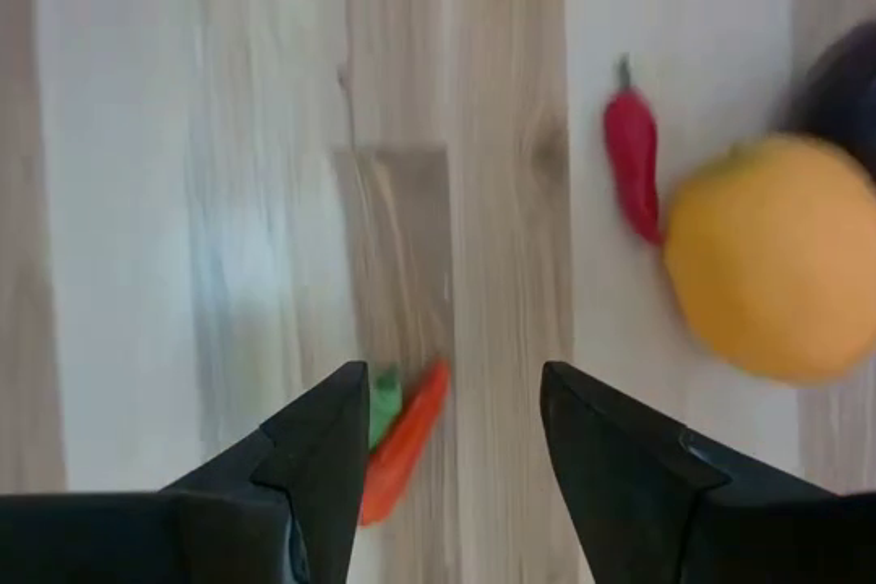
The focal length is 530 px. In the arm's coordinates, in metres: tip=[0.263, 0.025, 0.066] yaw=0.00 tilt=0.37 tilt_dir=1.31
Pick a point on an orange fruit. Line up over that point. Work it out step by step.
Orange fruit: pixel (779, 261)
Going straight down, the gripper lands at: (416, 354)
Gap right in the image ≈ 0.097 m
Gap up in the image ≈ 0.028 m
Image right, in the arm's axes = (cos(yaw), sin(yaw)) = (cos(0.00), sin(0.00)) = (1.000, 0.000)
Image up, in the arm's axes = (-sin(yaw), cos(yaw)) = (0.000, 1.000)
Move = gap right · image right + gap up · image up = 0.097 · (1.000, 0.000) + 0.028 · (0.000, 1.000) = (0.097, 0.028) m
Target = tip + move = (0.263, 0.025) + (0.097, 0.028) = (0.360, 0.053) m
Length of the move = √(0.097² + 0.028²) = 0.101 m
Lined up before moving (within 0.02 m)? 0.101 ≥ 0.02, so no
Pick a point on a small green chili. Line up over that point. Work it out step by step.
Small green chili: pixel (383, 407)
Going straight down, the gripper lands at: (416, 354)
Gap right in the image ≈ -0.012 m
Gap up in the image ≈ -0.016 m
Image right, in the arm's axes = (cos(yaw), sin(yaw)) = (cos(0.00), sin(0.00)) = (1.000, 0.000)
Image up, in the arm's axes = (-sin(yaw), cos(yaw)) = (0.000, 1.000)
Move = gap right · image right + gap up · image up = -0.012 · (1.000, 0.000) + (-0.016) · (0.000, 1.000) = (-0.012, -0.016) m
Target = tip + move = (0.263, 0.025) + (-0.012, -0.016) = (0.251, 0.009) m
Length of the move = √((-0.012)² + (-0.016)²) = 0.02000 m
Lined up before moving (within 0.02 m)? 0.02000 ≥ 0.02, so no
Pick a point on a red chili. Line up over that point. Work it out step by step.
Red chili: pixel (633, 161)
Going straight down, the gripper lands at: (416, 354)
Gap right in the image ≈ 0.073 m
Gap up in the image ≈ 0.065 m
Image right, in the arm's axes = (cos(yaw), sin(yaw)) = (cos(0.00), sin(0.00)) = (1.000, 0.000)
Image up, in the arm's axes = (-sin(yaw), cos(yaw)) = (0.000, 1.000)
Move = gap right · image right + gap up · image up = 0.073 · (1.000, 0.000) + 0.065 · (0.000, 1.000) = (0.073, 0.065) m
Target = tip + move = (0.263, 0.025) + (0.073, 0.065) = (0.336, 0.090) m
Length of the move = √(0.073² + 0.065²) = 0.098 m
Lined up before moving (within 0.02 m)? 0.098 ≥ 0.02, so no
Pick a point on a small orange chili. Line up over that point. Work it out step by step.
Small orange chili: pixel (406, 437)
Going straight down, the gripper lands at: (416, 354)
Gap right in the image ≈ -0.005 m
Gap up in the image ≈ -0.027 m
Image right, in the arm's axes = (cos(yaw), sin(yaw)) = (cos(0.00), sin(0.00)) = (1.000, 0.000)
Image up, in the arm's axes = (-sin(yaw), cos(yaw)) = (0.000, 1.000)
Move = gap right · image right + gap up · image up = -0.005 · (1.000, 0.000) + (-0.027) · (0.000, 1.000) = (-0.005, -0.027) m
Target = tip + move = (0.263, 0.025) + (-0.005, -0.027) = (0.258, -0.002) m
Length of the move = √((-0.005)² + (-0.027)²) = 0.027 m
Lined up before moving (within 0.02 m)? 0.027 ≥ 0.02, so no
